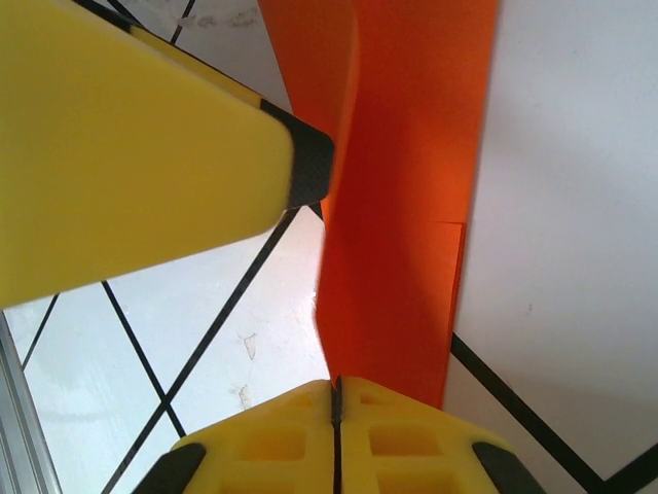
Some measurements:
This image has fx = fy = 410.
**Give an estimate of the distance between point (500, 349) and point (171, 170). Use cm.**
Roughly 8 centimeters.

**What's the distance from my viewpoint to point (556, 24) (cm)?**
Roughly 9 centimeters.

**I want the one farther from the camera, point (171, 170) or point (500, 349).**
I think point (500, 349).

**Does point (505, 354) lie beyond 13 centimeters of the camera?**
Nope.

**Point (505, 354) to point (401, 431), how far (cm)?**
Close to 3 centimeters.

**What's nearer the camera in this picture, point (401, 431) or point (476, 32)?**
Point (401, 431) is nearer.

